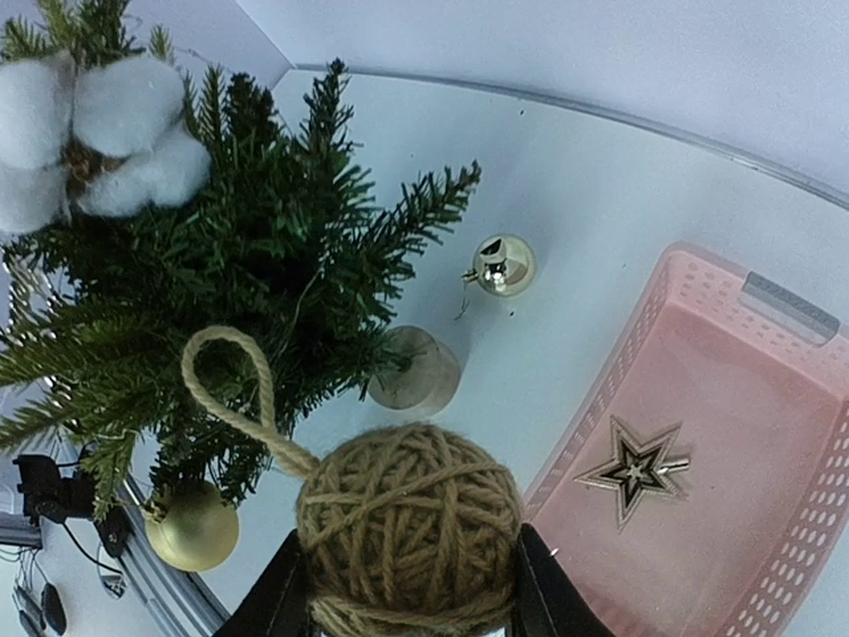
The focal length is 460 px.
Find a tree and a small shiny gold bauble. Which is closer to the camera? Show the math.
Tree: at (284, 252), depth ~ 14.2 cm
Small shiny gold bauble: at (506, 262), depth ~ 38.8 cm
Compare the depths: 14.2 < 38.8
Closer: tree
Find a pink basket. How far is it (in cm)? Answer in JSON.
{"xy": [723, 354], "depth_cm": 32.1}
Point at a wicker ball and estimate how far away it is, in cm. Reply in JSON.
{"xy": [411, 511], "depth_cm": 7.5}
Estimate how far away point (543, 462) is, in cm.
36.0
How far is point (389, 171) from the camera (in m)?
0.536
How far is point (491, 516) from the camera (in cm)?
7.6
